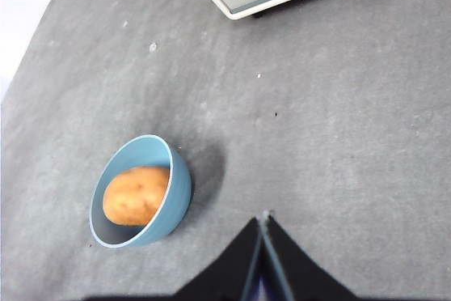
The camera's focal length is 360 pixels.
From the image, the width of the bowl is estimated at 0.117 m.
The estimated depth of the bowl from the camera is 0.352 m.
